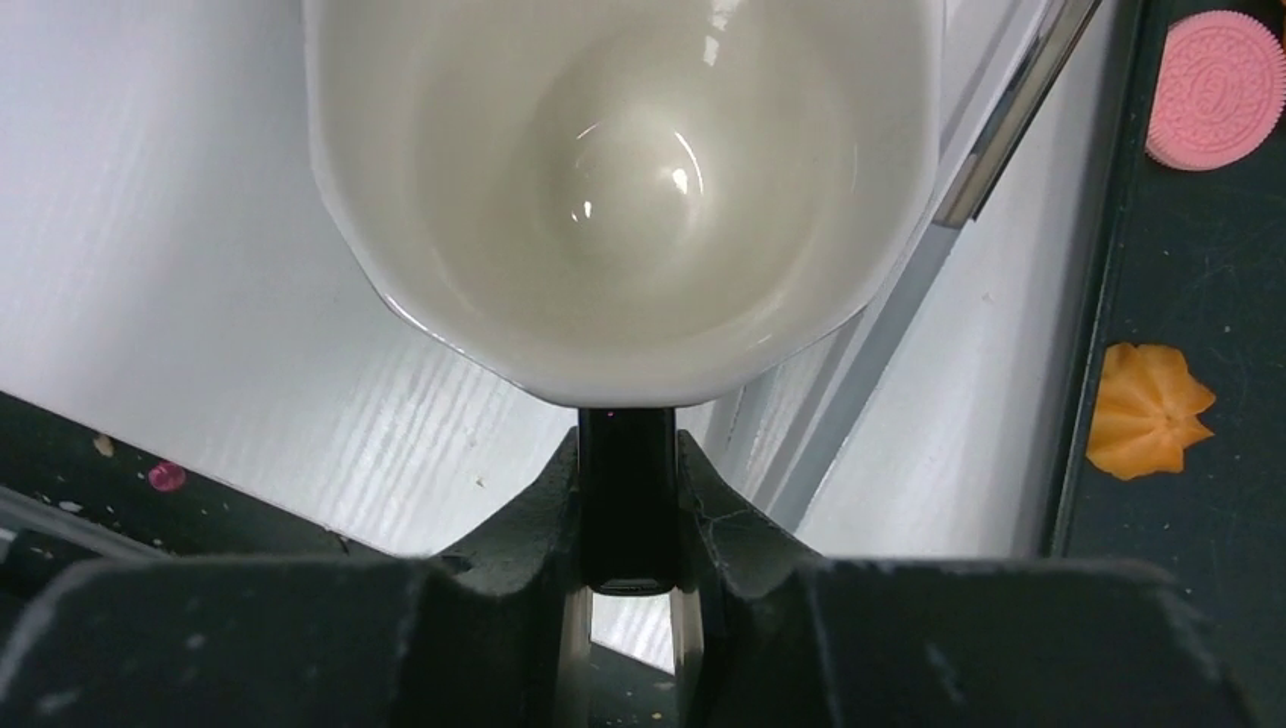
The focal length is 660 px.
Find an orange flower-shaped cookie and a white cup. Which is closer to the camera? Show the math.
Orange flower-shaped cookie: at (1150, 405), depth ≈ 19.5 cm
White cup: at (622, 175), depth ≈ 13.4 cm
Compare the depths: 13.4 < 19.5
Answer: white cup
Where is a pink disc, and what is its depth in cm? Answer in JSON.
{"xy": [1221, 84], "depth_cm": 19.1}
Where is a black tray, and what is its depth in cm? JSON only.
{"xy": [1189, 257], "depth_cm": 20.2}
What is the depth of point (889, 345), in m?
0.201
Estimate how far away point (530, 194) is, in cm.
12.7
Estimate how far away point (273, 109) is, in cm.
18.8
